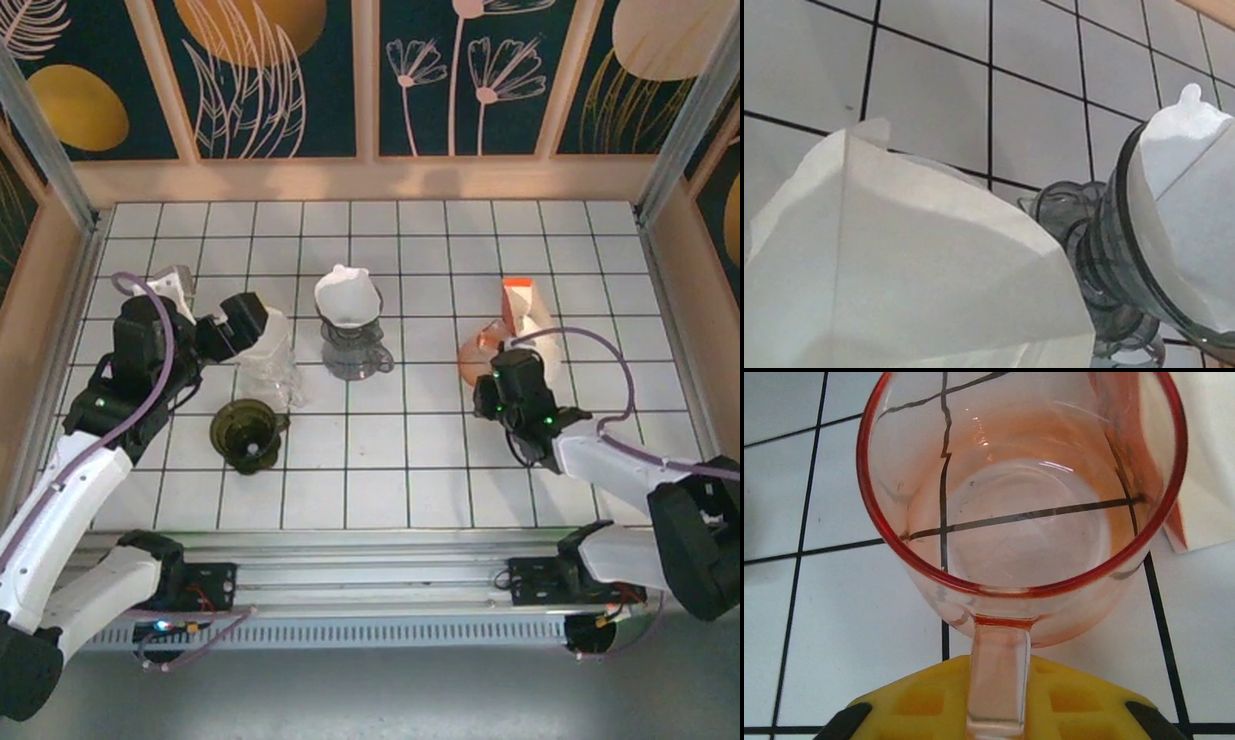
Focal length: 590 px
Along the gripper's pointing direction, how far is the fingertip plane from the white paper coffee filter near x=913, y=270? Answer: 7.8 centimetres
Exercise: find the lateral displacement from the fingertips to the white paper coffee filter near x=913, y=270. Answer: left by 3.4 centimetres
